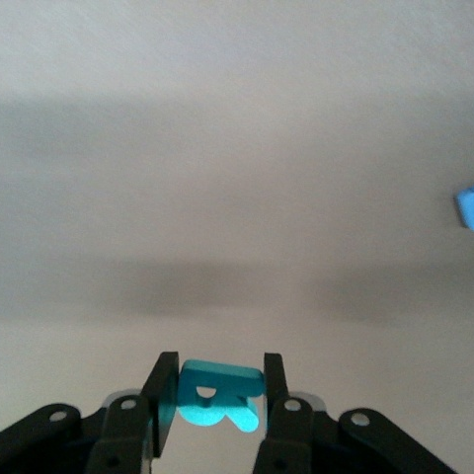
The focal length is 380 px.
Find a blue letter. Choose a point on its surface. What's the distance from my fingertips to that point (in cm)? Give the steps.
Where the fingertips would meet: at (220, 385), depth: about 16.4 cm
Blue letter: at (235, 382), depth: about 14.2 cm
Forward = object depth - fingertip depth = 14.2 - 16.4 = -2.2 cm
Right of the fingertips: about 0.7 cm
Down from the fingertips: about -1.0 cm
Total distance = sqrt(forward^2 + right^2 + down^2) = sqrt((-2.2)^2 + 0.7^2 + (-1.0)^2) = 2.5 cm
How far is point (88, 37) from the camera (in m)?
0.192
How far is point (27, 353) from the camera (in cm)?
28.3
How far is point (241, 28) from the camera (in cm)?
18.5
